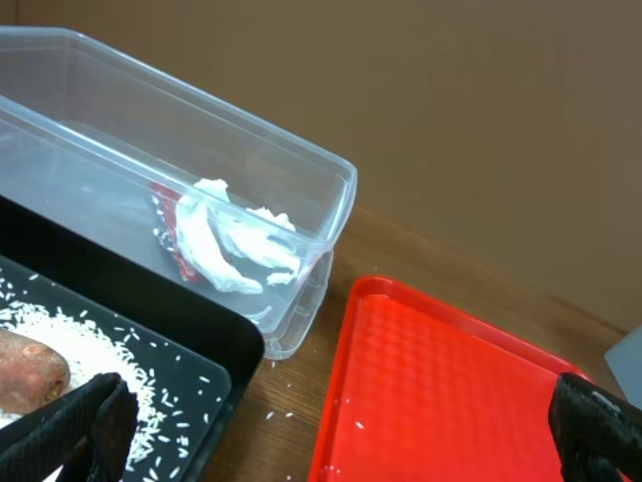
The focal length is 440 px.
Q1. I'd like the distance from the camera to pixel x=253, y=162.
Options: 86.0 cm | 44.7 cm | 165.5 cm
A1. 44.7 cm

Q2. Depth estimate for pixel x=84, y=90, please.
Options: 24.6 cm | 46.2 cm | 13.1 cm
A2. 46.2 cm

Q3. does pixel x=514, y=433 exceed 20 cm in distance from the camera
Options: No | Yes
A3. Yes

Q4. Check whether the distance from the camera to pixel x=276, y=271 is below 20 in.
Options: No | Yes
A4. Yes

